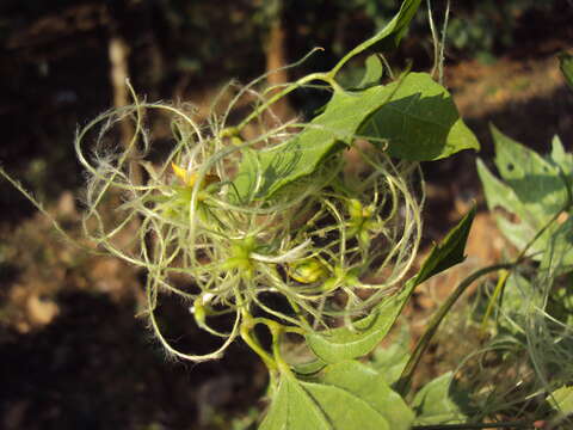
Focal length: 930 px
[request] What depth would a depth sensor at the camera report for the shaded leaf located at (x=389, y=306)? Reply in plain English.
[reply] About 18.4 cm from the camera.
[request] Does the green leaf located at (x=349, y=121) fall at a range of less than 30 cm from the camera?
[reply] yes
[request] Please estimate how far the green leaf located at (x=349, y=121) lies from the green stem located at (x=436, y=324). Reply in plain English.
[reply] Looks like 5.8 cm.
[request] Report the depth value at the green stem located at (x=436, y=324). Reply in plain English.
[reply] Its depth is about 20.8 cm.
